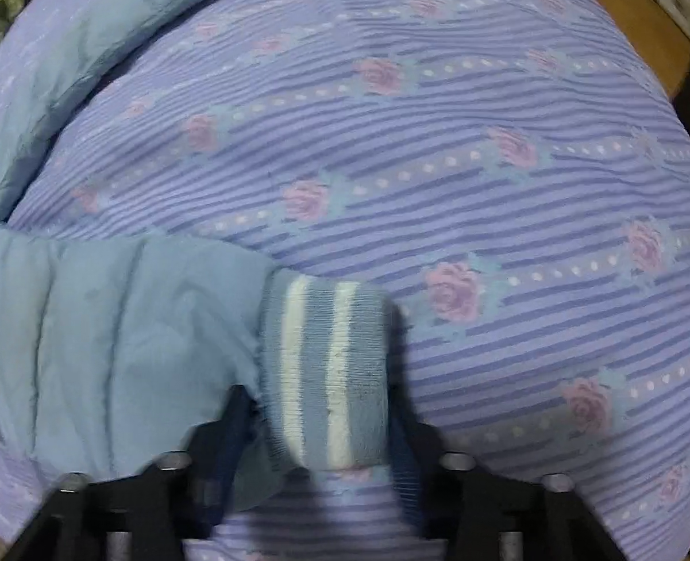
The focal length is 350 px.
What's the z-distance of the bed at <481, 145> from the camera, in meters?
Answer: Roughly 0.118 m.
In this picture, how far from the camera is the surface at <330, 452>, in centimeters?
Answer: 9.3 cm.
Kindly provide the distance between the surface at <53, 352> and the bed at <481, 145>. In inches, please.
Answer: The distance is about 8.0 in.
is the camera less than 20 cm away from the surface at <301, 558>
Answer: yep
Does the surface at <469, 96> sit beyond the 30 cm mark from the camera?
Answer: nope
